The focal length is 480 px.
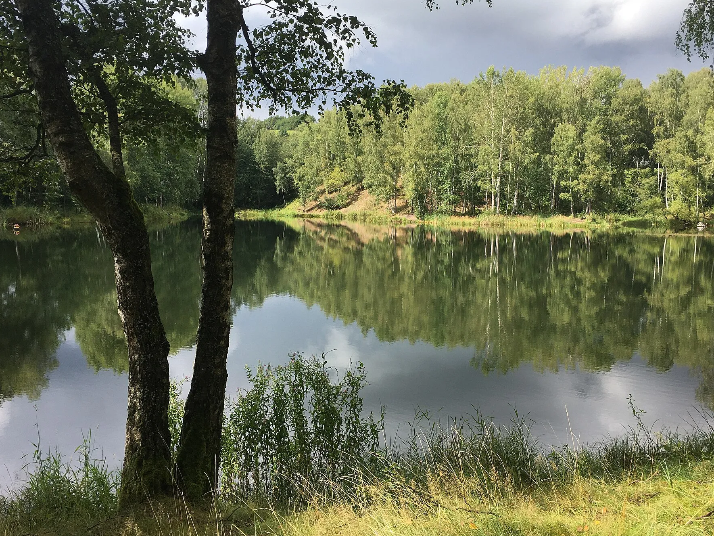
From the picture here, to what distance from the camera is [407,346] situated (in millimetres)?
11750

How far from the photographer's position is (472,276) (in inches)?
821

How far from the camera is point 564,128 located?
4496 cm

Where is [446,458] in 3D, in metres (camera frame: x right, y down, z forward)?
(0.83, 1.75, 4.43)

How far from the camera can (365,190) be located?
68.2m

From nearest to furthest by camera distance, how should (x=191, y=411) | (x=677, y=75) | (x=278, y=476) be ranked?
(x=191, y=411)
(x=278, y=476)
(x=677, y=75)

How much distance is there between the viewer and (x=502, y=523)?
2.87m

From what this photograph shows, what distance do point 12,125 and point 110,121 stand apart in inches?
100

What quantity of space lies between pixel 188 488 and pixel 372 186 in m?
54.7

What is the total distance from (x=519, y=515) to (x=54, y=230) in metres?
47.2

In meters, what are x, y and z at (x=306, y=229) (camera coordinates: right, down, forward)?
(-5.03, -3.93, 48.46)

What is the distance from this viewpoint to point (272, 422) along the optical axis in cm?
583

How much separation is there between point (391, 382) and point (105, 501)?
554 centimetres

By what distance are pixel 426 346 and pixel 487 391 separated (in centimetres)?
307

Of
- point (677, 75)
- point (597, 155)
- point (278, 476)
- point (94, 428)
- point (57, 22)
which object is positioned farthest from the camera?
point (677, 75)

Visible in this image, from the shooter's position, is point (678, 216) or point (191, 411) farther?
point (678, 216)

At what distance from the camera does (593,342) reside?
11734mm

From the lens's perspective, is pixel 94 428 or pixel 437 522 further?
pixel 94 428

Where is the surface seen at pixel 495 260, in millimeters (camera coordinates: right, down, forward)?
(7513, -395, 25438)

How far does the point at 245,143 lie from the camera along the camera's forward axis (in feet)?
229

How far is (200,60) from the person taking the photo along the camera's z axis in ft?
13.9

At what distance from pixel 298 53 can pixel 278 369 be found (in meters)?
3.88

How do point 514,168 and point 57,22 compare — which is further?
point 514,168
